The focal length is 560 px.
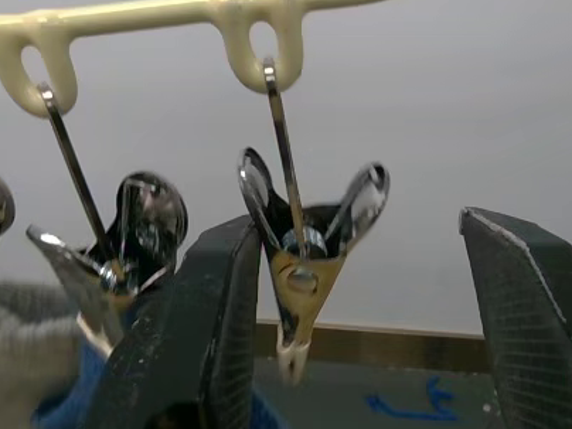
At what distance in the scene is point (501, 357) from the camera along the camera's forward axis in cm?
8.9

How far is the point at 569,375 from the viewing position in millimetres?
65

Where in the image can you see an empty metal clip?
[306, 242]

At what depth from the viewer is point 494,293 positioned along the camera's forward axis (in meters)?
0.091

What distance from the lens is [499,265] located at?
8.7 cm

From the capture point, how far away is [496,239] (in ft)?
0.284
